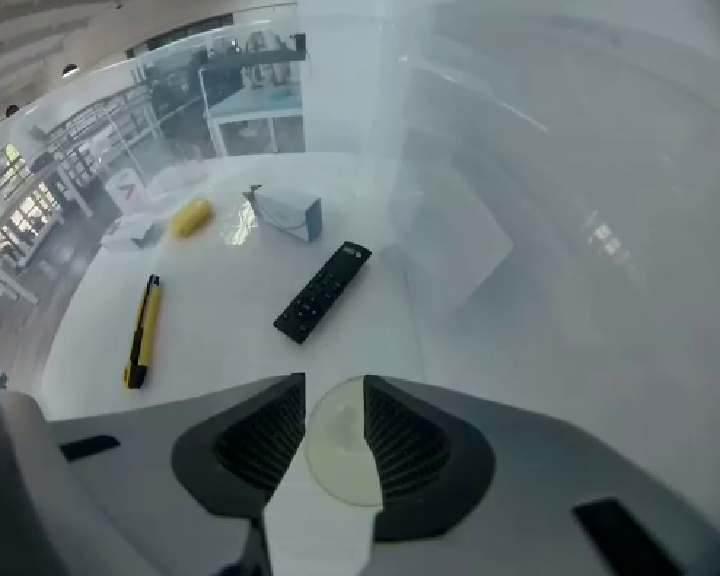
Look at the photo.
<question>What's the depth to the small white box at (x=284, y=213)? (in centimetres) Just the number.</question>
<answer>28</answer>
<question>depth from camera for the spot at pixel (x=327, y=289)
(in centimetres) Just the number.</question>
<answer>25</answer>
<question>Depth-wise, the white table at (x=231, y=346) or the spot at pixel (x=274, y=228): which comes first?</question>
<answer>white table at (x=231, y=346)</answer>
